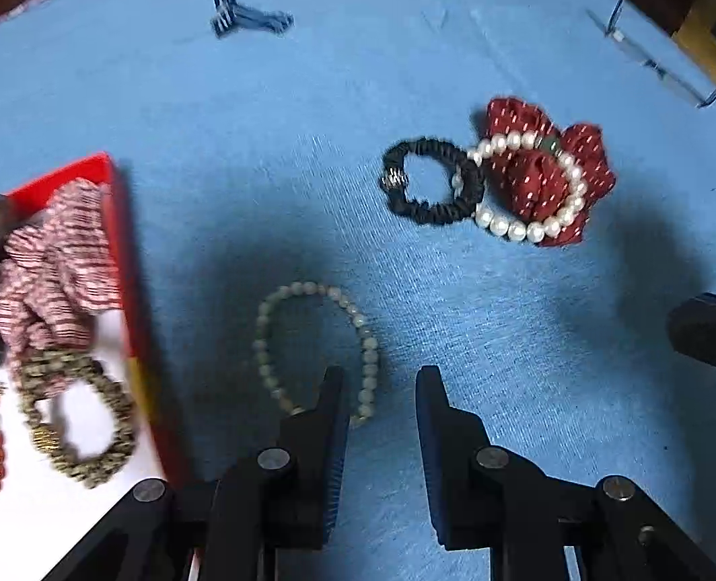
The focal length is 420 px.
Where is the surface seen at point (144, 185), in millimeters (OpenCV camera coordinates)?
(-121, -57, 205)

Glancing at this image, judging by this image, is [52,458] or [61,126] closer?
[52,458]

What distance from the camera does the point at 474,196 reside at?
0.643 ft

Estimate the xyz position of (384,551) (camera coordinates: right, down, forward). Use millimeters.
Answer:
(9, 102, 138)

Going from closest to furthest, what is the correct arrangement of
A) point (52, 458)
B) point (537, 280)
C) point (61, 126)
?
point (52, 458) → point (537, 280) → point (61, 126)

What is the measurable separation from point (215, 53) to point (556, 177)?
25.0 centimetres

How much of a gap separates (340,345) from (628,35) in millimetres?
451

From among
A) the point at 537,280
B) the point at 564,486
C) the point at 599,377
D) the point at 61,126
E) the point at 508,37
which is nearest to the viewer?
the point at 564,486

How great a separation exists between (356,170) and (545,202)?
0.099 m

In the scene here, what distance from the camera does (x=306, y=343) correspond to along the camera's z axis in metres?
0.173

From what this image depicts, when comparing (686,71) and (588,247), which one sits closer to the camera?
(588,247)

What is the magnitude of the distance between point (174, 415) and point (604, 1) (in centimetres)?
60.2

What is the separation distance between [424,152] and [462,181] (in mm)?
29

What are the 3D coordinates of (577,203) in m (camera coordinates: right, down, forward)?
(0.108, -0.043, 0.181)

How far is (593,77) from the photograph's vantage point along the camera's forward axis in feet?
0.885

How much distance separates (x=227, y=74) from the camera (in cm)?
24.6

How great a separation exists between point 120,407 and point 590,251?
0.234 m

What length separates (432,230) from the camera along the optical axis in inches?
7.80

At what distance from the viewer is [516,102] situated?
0.684 ft

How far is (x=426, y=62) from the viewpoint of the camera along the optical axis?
0.258 m

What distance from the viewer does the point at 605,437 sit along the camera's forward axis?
156 millimetres

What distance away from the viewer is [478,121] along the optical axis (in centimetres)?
23.4

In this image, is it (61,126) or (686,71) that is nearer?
(61,126)
